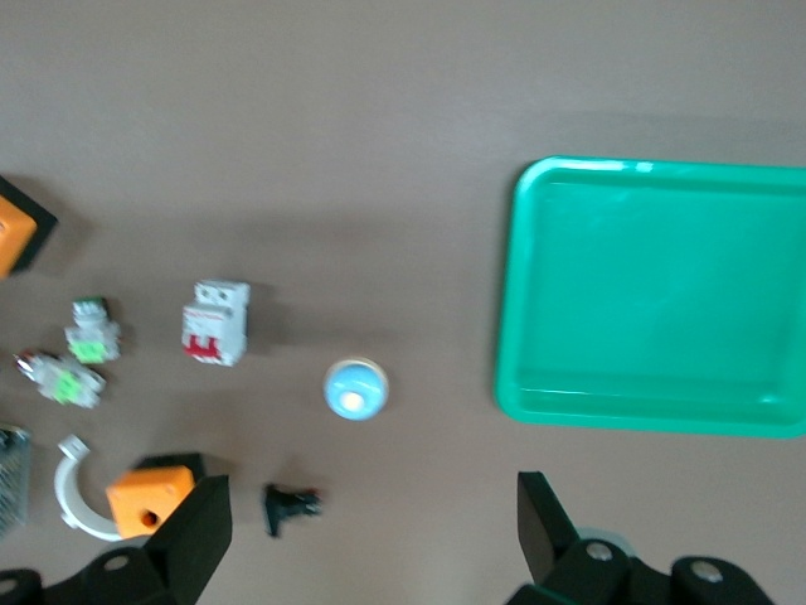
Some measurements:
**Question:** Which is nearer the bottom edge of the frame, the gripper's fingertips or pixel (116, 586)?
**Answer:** pixel (116, 586)

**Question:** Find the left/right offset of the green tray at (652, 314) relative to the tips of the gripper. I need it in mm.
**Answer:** right: 266 mm

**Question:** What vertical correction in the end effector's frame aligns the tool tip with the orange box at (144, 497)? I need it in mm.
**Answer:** down: 175 mm

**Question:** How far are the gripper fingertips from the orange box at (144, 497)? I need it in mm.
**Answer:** 440 mm

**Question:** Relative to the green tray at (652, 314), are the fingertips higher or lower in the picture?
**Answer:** lower

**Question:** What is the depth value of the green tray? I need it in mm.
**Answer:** 494 mm

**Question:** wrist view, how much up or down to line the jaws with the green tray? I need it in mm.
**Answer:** up: 11 mm

